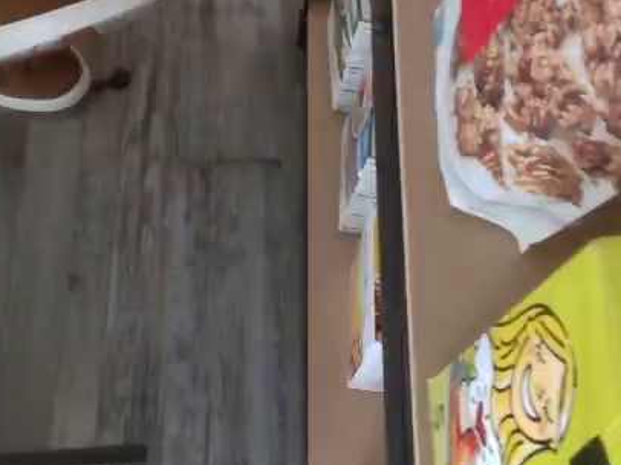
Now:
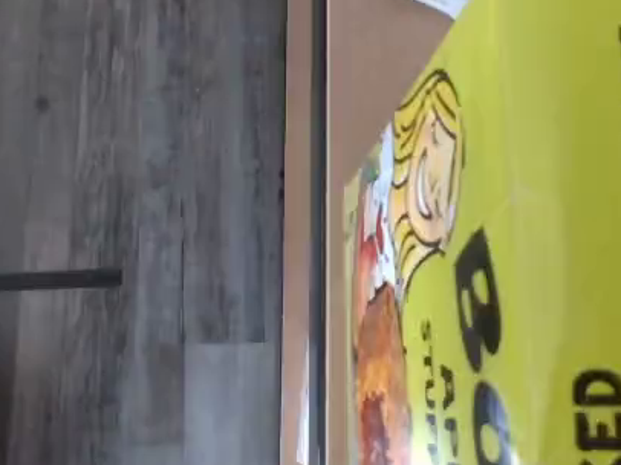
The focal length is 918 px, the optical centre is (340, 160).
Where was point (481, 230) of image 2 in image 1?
[597, 437]
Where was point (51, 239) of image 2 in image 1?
[78, 414]
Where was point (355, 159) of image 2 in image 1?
[440, 357]
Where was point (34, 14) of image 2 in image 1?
[69, 195]
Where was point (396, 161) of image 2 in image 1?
[497, 368]
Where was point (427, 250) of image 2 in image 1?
[536, 446]
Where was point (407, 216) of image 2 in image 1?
[512, 416]
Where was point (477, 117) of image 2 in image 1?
[587, 349]
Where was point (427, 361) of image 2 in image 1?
out of view
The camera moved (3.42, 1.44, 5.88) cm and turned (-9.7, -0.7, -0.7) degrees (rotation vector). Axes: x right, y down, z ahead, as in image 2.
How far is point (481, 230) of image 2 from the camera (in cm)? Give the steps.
In image 1: (597, 437)
Lens distortion: small
With the camera's turn undone = (597, 437) rotated by (9.7, 0.7, 0.7) degrees = (597, 278)
Shift in x = 597 - 481 = 116 px
Pixels from centre = 597 - 340 = 257 px
Depth = (focal length * move right - pixels from centre * move ahead) / shift = (918 * 3.42 - 257 * 5.88) / 116 = (3139.56 - 1511.16) / 116 = 1628.4 / 116 = 14.0 cm
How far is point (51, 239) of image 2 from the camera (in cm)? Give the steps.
In image 1: (78, 414)
Lens distortion: small
With the camera's turn undone = (78, 414) rotated by (9.7, 0.7, 0.7) degrees = (96, 249)
Shift in x = 96 - 51 = 45 px
Pixels from centre = 96 - 340 = -244 px
Depth = (focal length * move right - pixels from centre * move ahead) / shift = (918 * 3.42 - (-244) * 5.88) / 45 = (3139.56 - (-1434.72)) / 45 = 4574.28 / 45 = 101.7 cm
